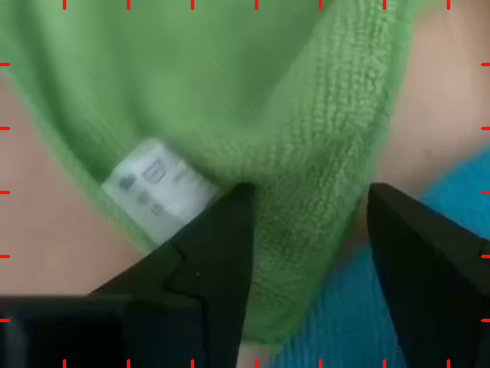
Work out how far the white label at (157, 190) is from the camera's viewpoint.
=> Roughly 4.0 inches
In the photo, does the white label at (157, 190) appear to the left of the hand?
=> Yes
